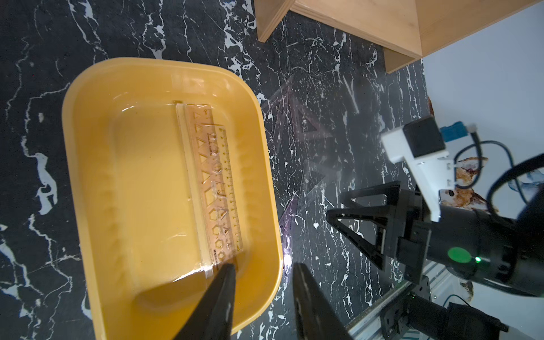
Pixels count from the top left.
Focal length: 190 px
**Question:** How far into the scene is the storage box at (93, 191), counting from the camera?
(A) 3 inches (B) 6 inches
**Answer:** (B) 6 inches

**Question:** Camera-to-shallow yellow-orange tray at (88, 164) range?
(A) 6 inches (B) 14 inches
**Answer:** (A) 6 inches

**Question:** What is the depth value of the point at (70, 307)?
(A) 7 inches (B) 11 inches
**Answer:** (A) 7 inches

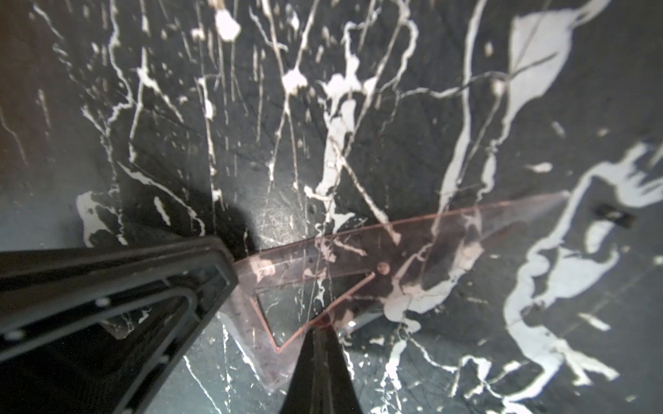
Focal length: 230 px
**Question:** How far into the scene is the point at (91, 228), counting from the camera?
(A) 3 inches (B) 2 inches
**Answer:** (A) 3 inches

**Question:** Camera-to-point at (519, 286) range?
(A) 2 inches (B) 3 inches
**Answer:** (B) 3 inches

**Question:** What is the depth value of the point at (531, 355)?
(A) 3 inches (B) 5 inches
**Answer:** (A) 3 inches

